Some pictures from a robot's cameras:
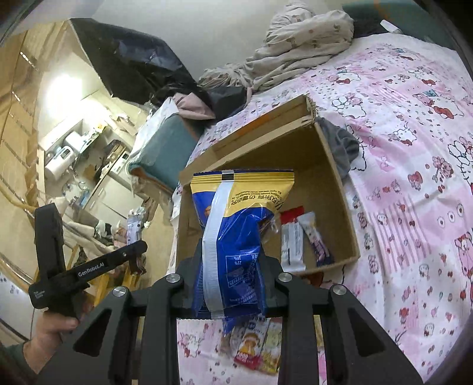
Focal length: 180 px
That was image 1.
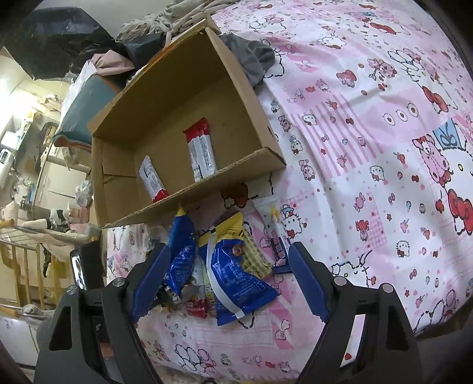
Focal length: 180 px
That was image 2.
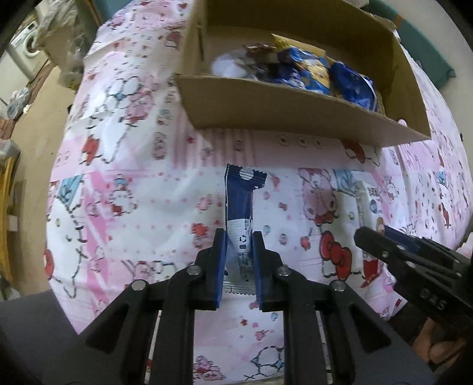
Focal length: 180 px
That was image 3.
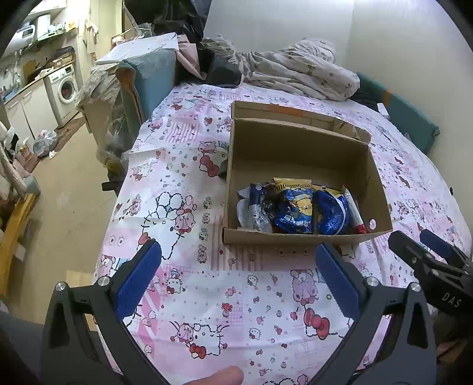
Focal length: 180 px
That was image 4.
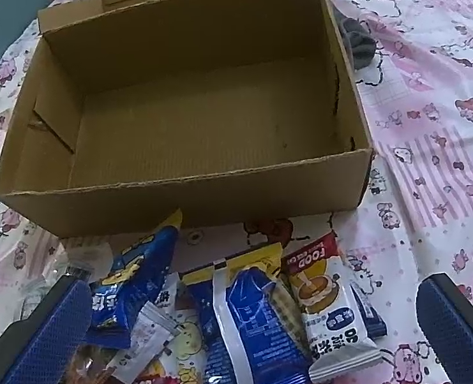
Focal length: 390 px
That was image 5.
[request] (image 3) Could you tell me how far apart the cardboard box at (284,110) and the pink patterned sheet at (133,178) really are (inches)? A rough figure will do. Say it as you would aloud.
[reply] Six inches
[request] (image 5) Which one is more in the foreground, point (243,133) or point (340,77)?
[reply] Point (340,77)
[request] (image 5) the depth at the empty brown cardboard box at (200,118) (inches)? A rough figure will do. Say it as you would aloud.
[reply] Fifteen inches
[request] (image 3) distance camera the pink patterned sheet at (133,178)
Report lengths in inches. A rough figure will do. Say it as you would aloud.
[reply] Six inches
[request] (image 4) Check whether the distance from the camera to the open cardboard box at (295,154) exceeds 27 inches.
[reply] No
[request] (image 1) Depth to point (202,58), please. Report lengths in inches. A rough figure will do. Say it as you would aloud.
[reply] Forty-six inches
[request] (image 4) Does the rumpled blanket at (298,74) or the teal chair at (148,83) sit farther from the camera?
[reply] The rumpled blanket
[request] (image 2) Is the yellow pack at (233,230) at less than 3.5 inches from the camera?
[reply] No
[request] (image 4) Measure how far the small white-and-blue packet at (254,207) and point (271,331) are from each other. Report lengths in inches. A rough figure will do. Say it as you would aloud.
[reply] Seven inches
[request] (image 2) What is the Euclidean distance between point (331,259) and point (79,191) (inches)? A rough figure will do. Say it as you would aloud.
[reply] One hundred inches
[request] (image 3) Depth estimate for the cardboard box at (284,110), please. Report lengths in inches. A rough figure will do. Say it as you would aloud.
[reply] Five inches
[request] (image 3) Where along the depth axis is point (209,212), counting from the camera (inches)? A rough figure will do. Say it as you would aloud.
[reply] Six inches
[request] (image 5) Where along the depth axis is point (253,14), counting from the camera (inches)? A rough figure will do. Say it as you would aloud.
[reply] Thirteen inches
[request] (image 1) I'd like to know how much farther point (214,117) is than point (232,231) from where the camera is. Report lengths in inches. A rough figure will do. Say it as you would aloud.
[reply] Thirty-three inches
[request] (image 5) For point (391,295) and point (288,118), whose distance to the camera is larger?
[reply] Point (288,118)
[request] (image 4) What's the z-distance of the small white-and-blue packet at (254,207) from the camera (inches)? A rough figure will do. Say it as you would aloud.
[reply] Eleven inches
